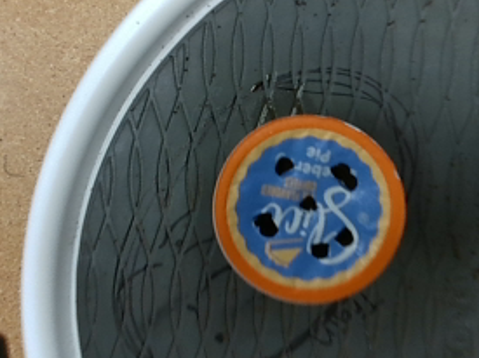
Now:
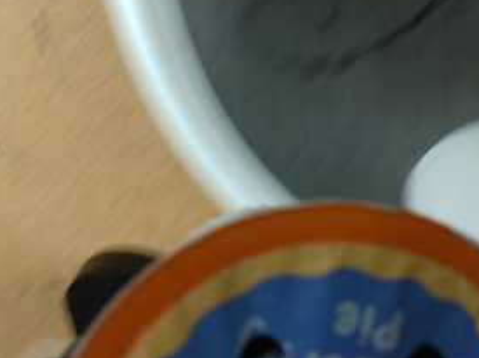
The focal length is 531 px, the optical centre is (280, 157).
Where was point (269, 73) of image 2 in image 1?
out of view
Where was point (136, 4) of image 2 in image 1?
[35, 320]
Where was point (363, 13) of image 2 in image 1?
[244, 337]
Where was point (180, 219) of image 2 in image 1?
out of view
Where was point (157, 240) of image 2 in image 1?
out of view
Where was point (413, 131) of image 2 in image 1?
out of view
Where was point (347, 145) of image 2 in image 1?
out of view
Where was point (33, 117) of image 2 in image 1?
out of view
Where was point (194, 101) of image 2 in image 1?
out of view
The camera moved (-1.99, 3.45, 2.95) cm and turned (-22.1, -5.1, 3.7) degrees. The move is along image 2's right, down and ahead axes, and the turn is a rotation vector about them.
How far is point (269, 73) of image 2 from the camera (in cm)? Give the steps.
In image 1: out of view, so can't triangulate
Depth by eye ~ 18.6 cm
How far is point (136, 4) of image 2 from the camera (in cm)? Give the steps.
In image 1: (35, 320)
Lens distortion: small
With the camera's turn undone = (35, 320) rotated by (22.1, 5.1, -3.7) degrees = (104, 121)
Disparity in y = 121 - 4 = 117 px
Pixels from centre = 121 - 157 = -36 px
Depth = (focal length * move down - pixels from centre * move ahead) / disparity = (531 * 3.45 - (-36) * 2.95) / 117 = (1831.95 - (-106.2)) / 117 = 1938.15 / 117 = 16.6 cm
